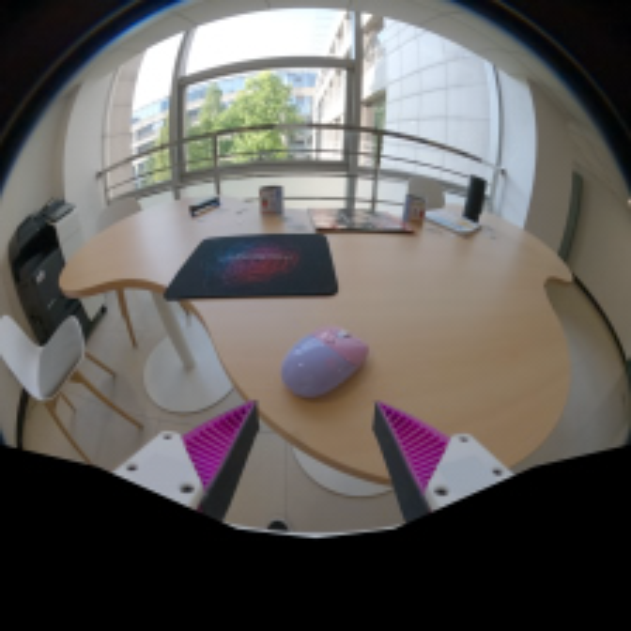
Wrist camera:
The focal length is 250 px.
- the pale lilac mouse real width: 81 mm.
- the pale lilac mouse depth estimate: 236 mm.
